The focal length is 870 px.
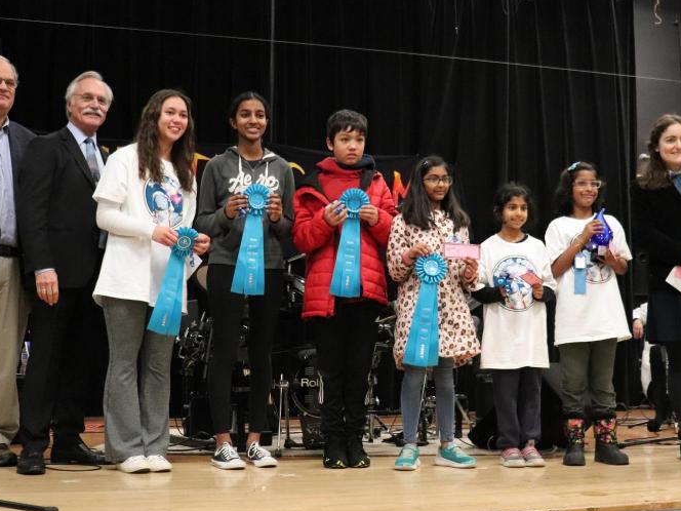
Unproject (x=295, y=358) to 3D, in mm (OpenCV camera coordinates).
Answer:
(-216, 501, 4256)

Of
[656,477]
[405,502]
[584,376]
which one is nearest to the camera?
[405,502]

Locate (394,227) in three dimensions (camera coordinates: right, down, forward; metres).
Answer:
(0.21, -0.11, 3.32)

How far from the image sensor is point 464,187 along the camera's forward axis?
22.3 feet

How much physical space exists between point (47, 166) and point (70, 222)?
0.70 feet

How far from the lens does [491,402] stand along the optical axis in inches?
162

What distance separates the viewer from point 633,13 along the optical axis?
738 cm

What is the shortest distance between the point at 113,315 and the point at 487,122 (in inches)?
180

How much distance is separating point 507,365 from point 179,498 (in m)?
1.38

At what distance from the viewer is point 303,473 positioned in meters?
3.05

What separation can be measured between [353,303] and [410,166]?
133 inches

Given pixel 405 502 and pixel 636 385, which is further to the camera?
pixel 636 385

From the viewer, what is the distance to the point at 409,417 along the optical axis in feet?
10.8

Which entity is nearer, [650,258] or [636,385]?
[650,258]

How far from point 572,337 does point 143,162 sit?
1.74 metres

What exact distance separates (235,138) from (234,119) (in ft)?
9.92

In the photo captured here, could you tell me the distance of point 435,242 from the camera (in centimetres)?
325

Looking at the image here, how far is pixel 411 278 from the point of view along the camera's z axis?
3.27 meters

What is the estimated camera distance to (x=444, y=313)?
3286mm

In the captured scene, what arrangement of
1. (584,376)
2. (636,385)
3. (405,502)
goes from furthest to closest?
(636,385) > (584,376) > (405,502)

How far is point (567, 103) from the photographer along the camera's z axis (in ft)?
23.4

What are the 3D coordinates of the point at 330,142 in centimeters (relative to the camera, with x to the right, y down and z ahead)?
(-4, -44, 336)

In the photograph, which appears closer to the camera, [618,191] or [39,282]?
[39,282]
